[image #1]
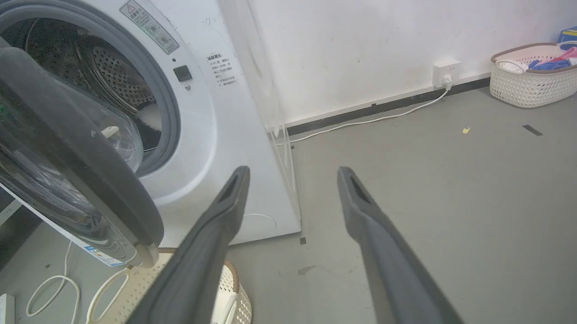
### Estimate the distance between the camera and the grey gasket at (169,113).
38.8 cm

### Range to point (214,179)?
46.1 cm

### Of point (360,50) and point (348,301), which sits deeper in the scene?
point (360,50)

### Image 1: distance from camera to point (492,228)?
50.0 cm

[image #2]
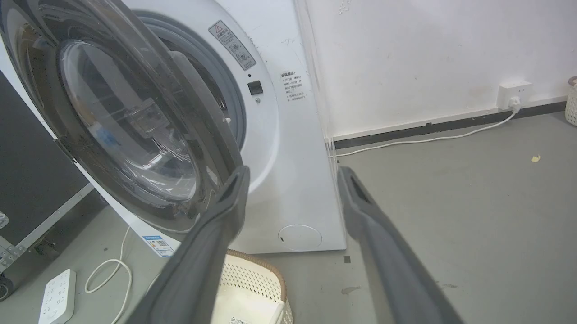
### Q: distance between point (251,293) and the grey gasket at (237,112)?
46.0 cm

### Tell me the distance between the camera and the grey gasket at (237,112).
41.0 cm

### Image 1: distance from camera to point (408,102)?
94.2 cm

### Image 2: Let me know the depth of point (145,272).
73.3 cm

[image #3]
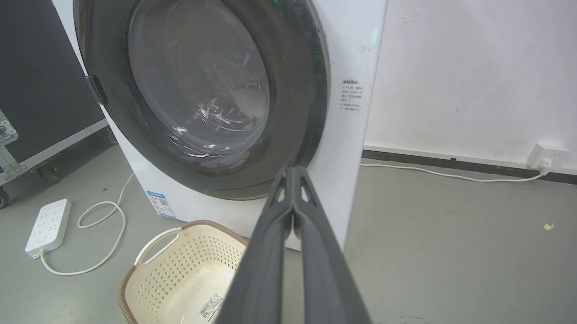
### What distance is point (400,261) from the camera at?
59.8 cm

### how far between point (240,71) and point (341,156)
23.7 cm

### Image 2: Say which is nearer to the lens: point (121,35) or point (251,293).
point (121,35)

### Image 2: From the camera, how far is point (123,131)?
46.6 cm

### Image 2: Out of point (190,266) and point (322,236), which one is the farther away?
point (322,236)

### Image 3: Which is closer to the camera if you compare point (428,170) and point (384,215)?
point (384,215)

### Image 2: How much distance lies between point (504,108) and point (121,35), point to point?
116.2 cm

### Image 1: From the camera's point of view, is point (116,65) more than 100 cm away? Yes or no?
no

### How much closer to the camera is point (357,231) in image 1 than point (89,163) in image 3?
100.8 cm

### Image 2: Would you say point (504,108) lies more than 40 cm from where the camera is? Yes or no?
yes

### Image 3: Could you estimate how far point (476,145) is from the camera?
81.4 cm

